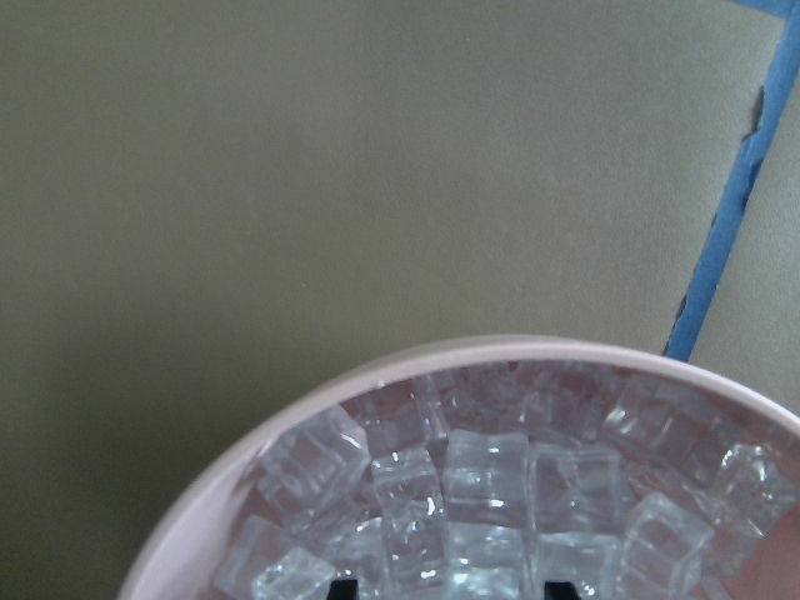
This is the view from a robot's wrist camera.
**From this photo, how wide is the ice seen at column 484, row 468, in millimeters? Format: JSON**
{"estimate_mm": 23}

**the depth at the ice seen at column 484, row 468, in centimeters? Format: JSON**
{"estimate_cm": 16.9}

